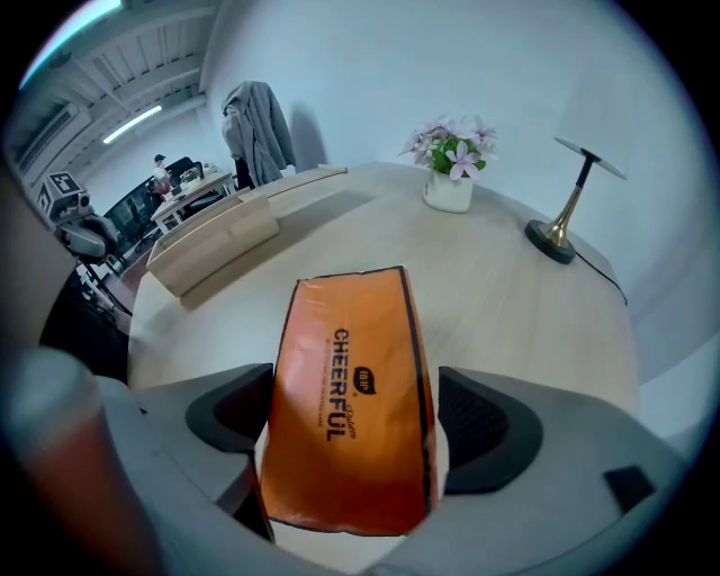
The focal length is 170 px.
**camera to the orange tissue pack at pixel x=350, y=372 distance pls**
0.097 m

**camera to the spot at pixel x=255, y=190 distance pls**
0.296 m

**camera to the spot at pixel x=356, y=379 distance pls**
0.095 m

**camera to the spot at pixel x=434, y=239 distance pls**
0.268 m

**camera to the spot at pixel x=426, y=349 distance pls**
0.154 m

**camera to the spot at pixel x=366, y=356 distance pls**
0.101 m

